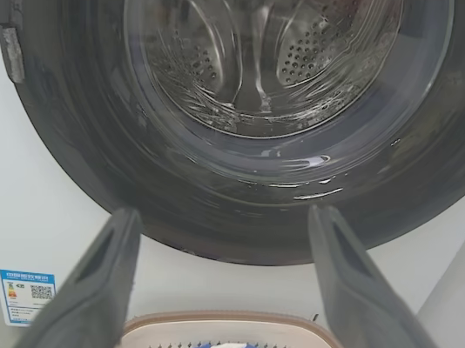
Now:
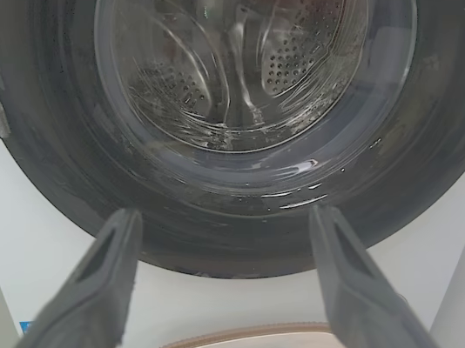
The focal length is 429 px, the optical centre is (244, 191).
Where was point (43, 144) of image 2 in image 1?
[55, 95]
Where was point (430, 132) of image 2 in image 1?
[441, 149]
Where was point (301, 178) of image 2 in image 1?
[310, 173]
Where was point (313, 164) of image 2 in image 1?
[325, 160]
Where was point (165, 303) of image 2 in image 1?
[150, 273]
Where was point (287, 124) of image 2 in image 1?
[299, 117]
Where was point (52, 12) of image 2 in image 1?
out of view
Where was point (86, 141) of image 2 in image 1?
[99, 99]
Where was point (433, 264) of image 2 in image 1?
[415, 277]
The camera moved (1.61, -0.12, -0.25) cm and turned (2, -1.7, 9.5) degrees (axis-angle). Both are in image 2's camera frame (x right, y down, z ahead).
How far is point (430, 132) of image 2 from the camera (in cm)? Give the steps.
In image 1: (441, 149)
Lens distortion: small
With the camera's turn undone = (441, 149) rotated by (-2, 1.7, -9.5) degrees = (447, 130)
Disparity in x = 447 - 430 = 17 px
Pixels from centre = 447 - 244 = 203 px
Depth = (focal length * move right - pixels from centre * move ahead) / disparity = (429 * 1.61 - 203 * (-0.25)) / 17 = (690.69 - (-50.75)) / 17 = 741.44 / 17 = 43.6 cm
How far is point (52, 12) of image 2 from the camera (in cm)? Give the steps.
In image 1: out of view, so can't triangulate
Depth by eye: about 35.4 cm
